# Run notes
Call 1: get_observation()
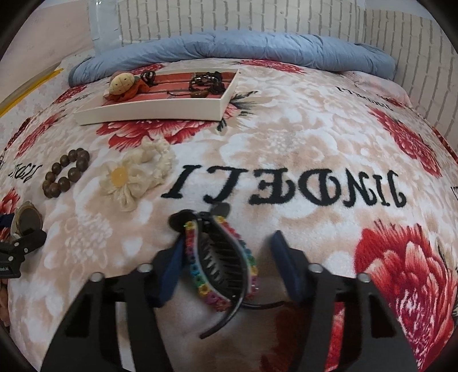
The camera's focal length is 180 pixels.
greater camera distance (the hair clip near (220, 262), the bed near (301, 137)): bed
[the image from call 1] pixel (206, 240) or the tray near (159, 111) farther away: tray near (159, 111)
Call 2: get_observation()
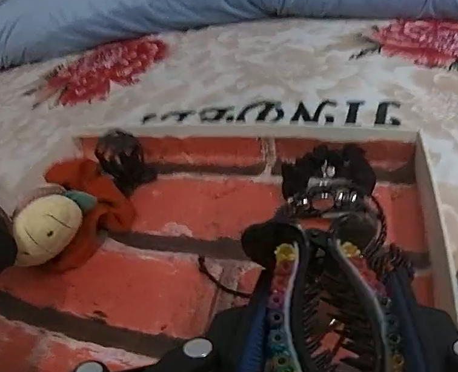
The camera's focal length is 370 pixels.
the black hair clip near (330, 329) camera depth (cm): 10
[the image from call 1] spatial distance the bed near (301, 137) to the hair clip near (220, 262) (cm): 19
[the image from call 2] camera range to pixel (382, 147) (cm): 27
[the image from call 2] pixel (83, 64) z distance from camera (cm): 63
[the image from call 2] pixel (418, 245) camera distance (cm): 21
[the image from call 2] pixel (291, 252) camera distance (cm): 11
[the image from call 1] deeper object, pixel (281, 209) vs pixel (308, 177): pixel (308, 177)
